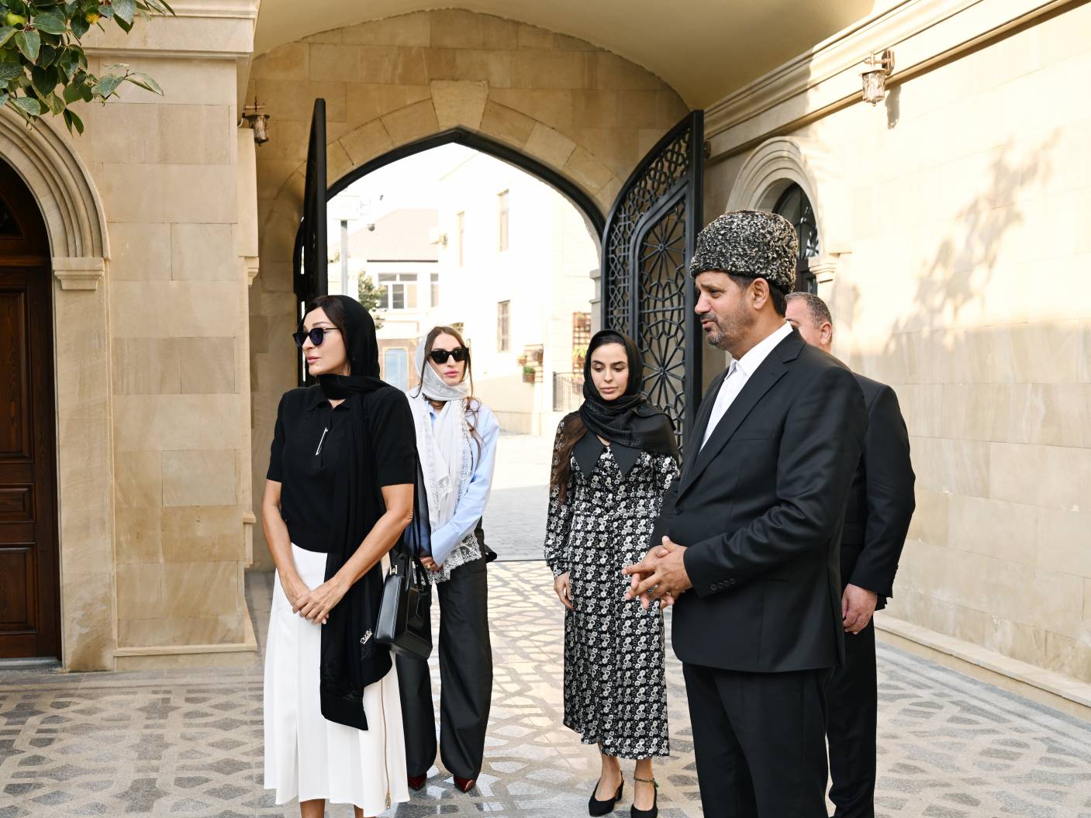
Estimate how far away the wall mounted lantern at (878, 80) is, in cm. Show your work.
Endpoints: (881, 50), (871, 104)
Actual span ≈ 32.1 cm
Span in pixels = √((881 − 871)² + (104 − 50)²) = 55 px
Focal length ≈ 1180 px
Depth = focal length × actual span ÷ span in pixels = 1180 × 32.1 ÷ 55 = 688.7 cm
